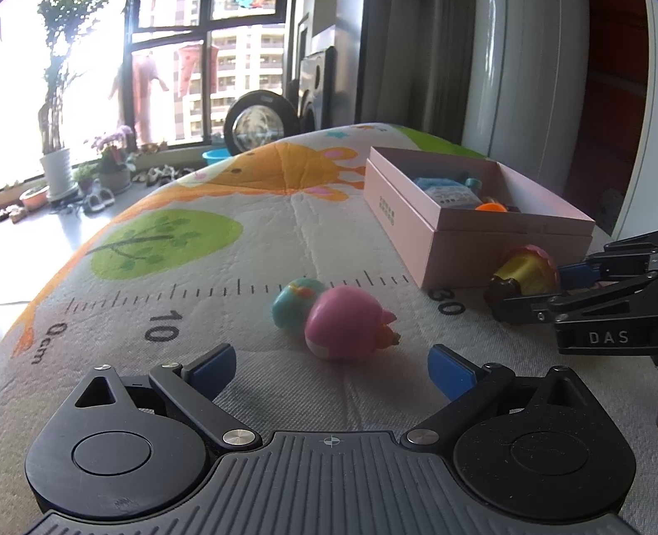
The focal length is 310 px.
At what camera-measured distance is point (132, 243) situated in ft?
0.90

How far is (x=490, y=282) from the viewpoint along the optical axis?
0.20 m

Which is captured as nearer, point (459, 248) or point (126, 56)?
point (459, 248)

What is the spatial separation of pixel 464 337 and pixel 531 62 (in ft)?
2.34

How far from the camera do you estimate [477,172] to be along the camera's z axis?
38.8cm

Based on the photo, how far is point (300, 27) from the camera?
5.637 ft

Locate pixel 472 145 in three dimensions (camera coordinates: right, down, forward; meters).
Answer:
(0.383, -0.328, 0.729)

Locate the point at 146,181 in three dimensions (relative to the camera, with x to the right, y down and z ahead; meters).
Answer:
(-1.400, -0.666, 2.040)

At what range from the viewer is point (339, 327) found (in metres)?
0.16

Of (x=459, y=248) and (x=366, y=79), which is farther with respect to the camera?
(x=366, y=79)

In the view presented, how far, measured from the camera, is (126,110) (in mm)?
1961

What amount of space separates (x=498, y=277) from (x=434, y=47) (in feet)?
2.62

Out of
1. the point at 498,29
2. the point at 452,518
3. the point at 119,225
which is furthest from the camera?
the point at 498,29

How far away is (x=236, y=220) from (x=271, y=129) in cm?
154.4

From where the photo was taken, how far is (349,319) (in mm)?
161

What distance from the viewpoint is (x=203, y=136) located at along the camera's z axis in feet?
7.43

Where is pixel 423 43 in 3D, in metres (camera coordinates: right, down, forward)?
(0.268, -0.642, 0.691)

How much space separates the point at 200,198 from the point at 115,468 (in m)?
0.37

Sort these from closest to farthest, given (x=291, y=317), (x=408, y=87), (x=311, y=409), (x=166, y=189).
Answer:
1. (x=311, y=409)
2. (x=291, y=317)
3. (x=166, y=189)
4. (x=408, y=87)

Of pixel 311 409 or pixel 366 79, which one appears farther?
pixel 366 79

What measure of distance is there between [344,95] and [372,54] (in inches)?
8.23

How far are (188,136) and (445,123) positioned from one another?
7.355 ft

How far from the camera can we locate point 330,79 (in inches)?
40.64
